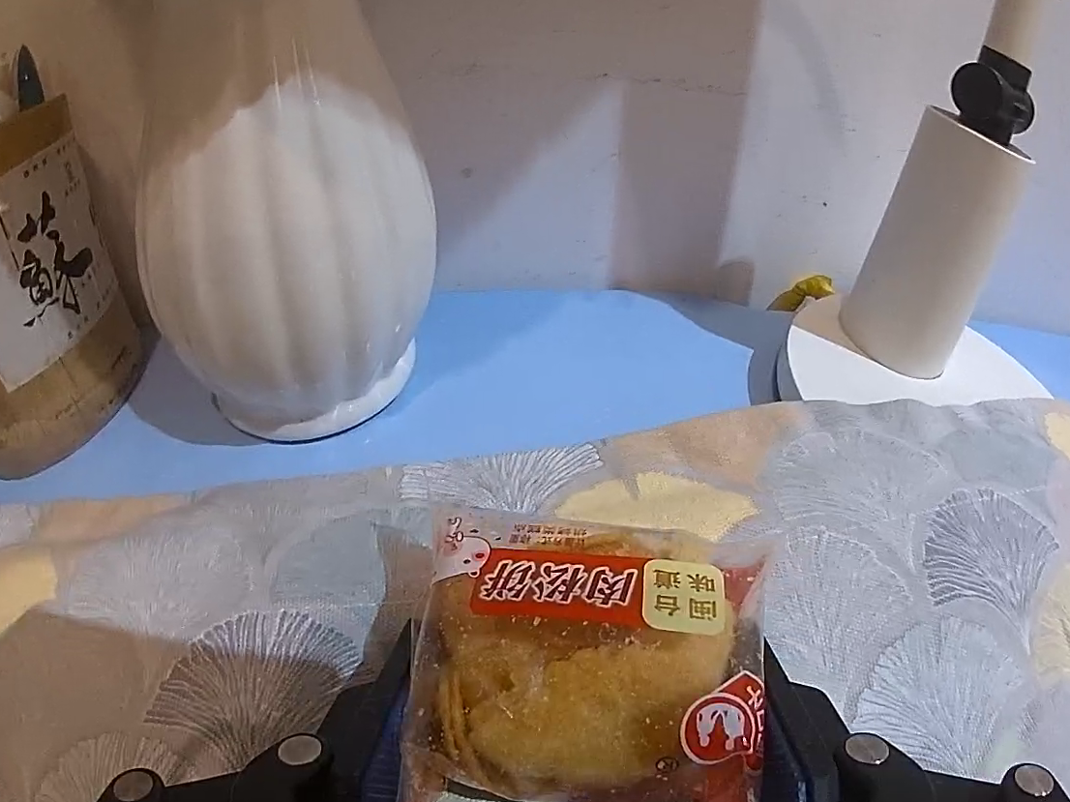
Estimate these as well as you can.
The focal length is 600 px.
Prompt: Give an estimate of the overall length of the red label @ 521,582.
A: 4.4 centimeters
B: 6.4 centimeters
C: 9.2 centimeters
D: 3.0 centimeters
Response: D

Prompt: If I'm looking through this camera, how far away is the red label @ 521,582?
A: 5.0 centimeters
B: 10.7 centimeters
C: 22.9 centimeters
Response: B

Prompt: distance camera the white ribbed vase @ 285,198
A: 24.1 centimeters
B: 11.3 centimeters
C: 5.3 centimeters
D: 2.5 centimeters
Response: B

